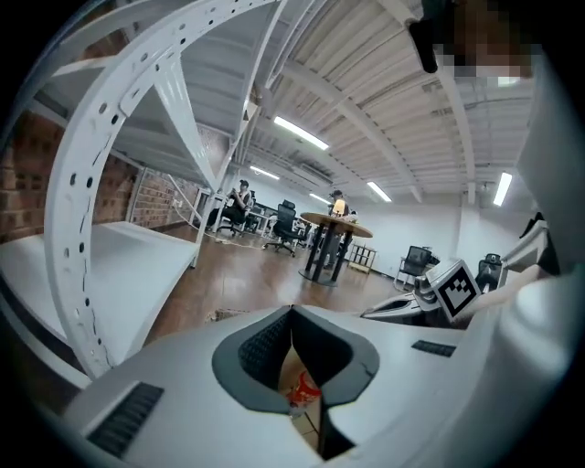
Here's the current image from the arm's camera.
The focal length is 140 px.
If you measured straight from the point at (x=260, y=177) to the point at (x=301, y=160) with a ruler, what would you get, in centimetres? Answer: Best guess: 164.7 centimetres.
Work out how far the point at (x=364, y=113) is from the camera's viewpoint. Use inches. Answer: 74.3 inches, roughly.
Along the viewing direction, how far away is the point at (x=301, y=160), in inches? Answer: About 168.1 inches.
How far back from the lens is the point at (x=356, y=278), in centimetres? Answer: 244.6 centimetres from the camera.
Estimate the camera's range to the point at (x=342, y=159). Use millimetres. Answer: I'd estimate 3613 millimetres.
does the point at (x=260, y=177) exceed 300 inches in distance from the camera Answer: no
